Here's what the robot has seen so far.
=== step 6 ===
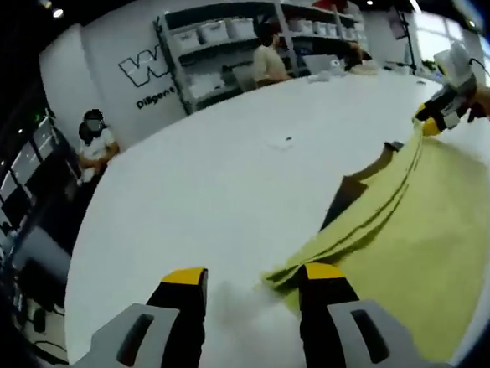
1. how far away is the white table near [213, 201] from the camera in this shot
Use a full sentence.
The z-distance from the camera to the white table near [213, 201] is 22.4 centimetres.
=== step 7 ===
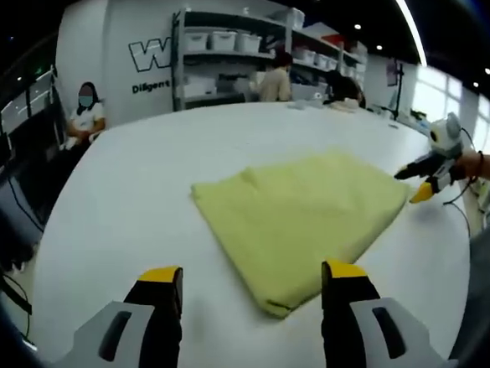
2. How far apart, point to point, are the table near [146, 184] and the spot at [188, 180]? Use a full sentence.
The distance separating the table near [146, 184] and the spot at [188, 180] is roughly 7.9 centimetres.
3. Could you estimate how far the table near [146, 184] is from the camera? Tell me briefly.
The table near [146, 184] is at a depth of 28.0 centimetres.
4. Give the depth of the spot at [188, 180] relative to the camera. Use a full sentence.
Seen from the camera, the spot at [188, 180] lies at a depth of 29.2 centimetres.
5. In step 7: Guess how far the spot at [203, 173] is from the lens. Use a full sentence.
The photo places the spot at [203, 173] at a depth of 31.0 centimetres.
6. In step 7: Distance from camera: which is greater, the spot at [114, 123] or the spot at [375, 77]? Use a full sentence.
For the spot at [114, 123] versus the spot at [375, 77], the deeper object is the spot at [375, 77].
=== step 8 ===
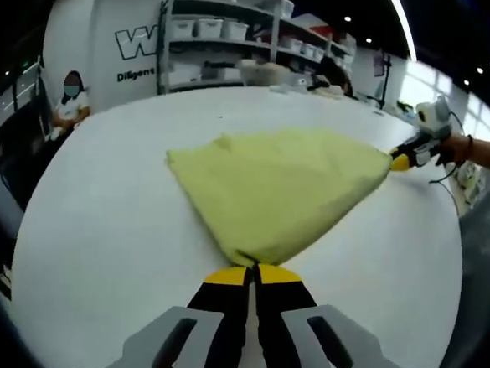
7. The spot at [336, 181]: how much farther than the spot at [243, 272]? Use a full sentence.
The depth gap between the spot at [243, 272] and the farther spot at [336, 181] is 10.7 centimetres.
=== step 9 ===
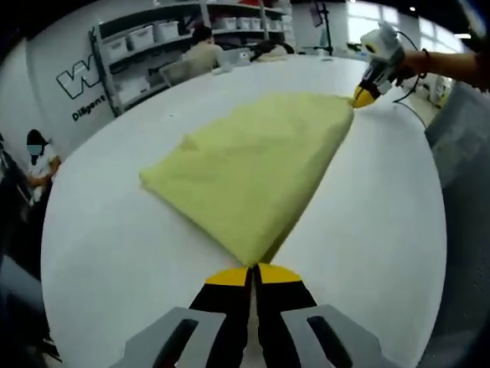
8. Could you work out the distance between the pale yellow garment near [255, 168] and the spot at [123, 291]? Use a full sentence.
The distance of the pale yellow garment near [255, 168] from the spot at [123, 291] is about 19.3 centimetres.
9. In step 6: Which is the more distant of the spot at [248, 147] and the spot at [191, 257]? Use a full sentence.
Checking the spot at [248, 147] against the spot at [191, 257], the farther from the camera turns out to be the spot at [248, 147].
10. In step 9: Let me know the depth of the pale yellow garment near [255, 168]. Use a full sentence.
The camera sees the pale yellow garment near [255, 168] at a depth of 19.4 centimetres.
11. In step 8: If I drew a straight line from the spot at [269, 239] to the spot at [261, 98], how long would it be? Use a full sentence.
The distance from the spot at [269, 239] to the spot at [261, 98] is 68.7 centimetres.
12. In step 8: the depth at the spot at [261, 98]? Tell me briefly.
The spot at [261, 98] is at a depth of 68.8 centimetres.
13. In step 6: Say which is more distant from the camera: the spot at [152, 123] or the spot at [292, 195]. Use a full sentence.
Of the pair the spot at [152, 123] and the spot at [292, 195], the one farther out is the spot at [152, 123].
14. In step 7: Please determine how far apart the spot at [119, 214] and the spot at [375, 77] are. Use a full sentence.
The estimated distance from the spot at [375, 77] to the spot at [119, 214] is 592.1 centimetres.
